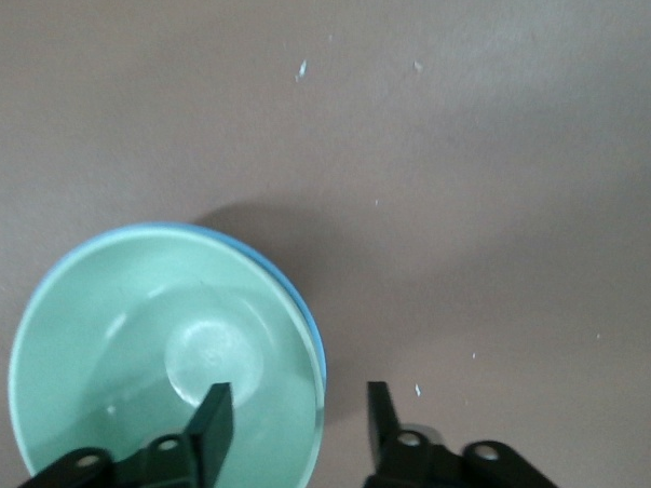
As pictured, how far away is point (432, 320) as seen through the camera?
0.774ft

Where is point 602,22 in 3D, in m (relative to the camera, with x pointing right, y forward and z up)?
(0.139, 0.209, 0.111)

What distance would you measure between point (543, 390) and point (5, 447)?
1.071ft

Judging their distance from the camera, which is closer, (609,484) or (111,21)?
(111,21)

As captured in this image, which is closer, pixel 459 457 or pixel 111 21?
pixel 459 457

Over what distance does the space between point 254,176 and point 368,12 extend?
0.331ft

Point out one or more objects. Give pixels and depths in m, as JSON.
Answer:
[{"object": "green bowl", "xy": [163, 362], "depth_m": 0.216}, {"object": "blue bowl", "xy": [302, 313], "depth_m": 0.172}]

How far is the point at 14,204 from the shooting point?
9.05 inches

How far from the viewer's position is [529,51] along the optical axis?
0.21 meters

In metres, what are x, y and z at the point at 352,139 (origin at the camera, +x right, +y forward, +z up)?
(0.014, 0.221, 0.055)

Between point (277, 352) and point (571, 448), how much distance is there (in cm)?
18.8

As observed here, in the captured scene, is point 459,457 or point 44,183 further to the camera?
point 44,183

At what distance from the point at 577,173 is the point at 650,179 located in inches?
1.56

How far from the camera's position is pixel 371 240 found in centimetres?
23.0

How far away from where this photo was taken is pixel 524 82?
21.5cm

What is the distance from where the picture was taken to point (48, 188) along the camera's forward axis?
0.23m

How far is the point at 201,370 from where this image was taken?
0.726 feet

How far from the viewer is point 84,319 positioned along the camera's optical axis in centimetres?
18.2
